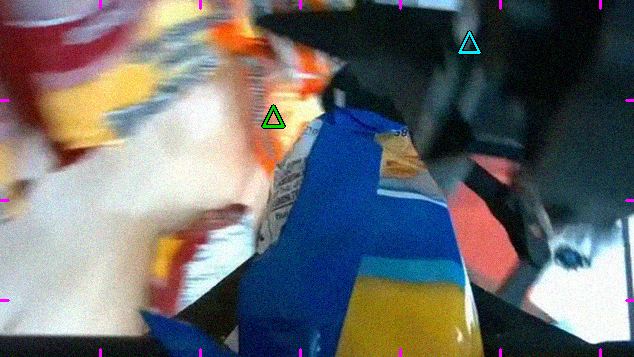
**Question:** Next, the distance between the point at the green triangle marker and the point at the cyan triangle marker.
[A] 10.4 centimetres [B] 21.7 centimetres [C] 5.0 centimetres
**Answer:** B

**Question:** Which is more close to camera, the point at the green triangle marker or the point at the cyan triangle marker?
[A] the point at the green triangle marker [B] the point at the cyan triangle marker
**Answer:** B

